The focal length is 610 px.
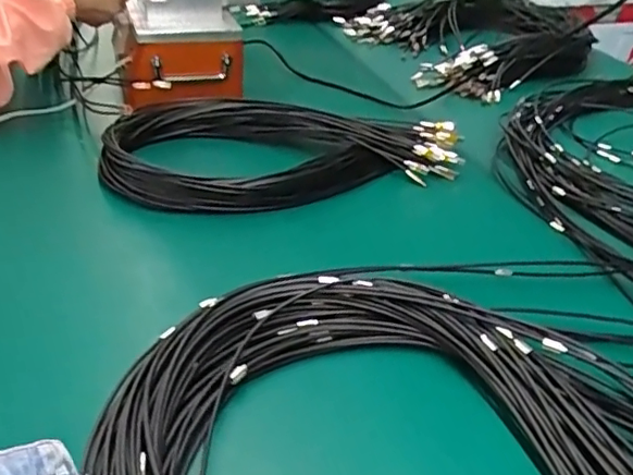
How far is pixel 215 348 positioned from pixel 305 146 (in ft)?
1.350

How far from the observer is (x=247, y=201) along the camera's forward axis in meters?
0.703

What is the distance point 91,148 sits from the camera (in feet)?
2.542

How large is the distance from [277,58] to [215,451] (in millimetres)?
773

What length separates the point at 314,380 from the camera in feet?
1.650

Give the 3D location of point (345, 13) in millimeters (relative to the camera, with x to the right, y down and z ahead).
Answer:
(66, -513, 1406)

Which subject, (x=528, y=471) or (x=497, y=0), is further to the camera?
(x=497, y=0)

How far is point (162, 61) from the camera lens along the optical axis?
2.879ft

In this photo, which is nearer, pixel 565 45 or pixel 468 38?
pixel 565 45

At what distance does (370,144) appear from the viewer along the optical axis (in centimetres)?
82.1

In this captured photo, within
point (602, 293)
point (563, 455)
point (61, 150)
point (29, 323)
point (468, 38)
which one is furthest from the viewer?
point (468, 38)

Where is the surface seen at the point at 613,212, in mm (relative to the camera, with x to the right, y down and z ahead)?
(363, -30, 748)

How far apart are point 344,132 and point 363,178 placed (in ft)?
0.288

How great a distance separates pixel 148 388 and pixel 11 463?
0.404ft

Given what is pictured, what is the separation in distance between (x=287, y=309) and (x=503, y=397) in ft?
0.620

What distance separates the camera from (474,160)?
820 millimetres

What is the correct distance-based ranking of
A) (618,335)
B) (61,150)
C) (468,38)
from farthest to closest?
(468,38) → (61,150) → (618,335)

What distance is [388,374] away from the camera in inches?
20.40

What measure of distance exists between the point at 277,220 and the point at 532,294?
0.300 metres

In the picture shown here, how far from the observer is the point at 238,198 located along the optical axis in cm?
69.6

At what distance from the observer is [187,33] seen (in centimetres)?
86.6

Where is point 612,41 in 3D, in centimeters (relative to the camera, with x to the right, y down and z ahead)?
(96.6, -63.6, 199.8)

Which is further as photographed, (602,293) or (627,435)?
(602,293)
